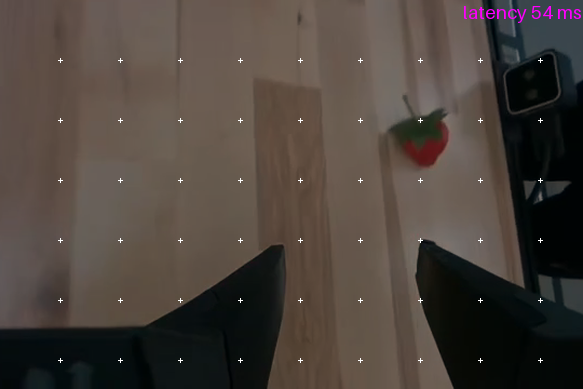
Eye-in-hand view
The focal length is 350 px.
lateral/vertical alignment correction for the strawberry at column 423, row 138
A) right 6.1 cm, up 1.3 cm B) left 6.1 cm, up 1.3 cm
A
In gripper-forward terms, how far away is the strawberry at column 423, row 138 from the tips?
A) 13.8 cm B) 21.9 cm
A
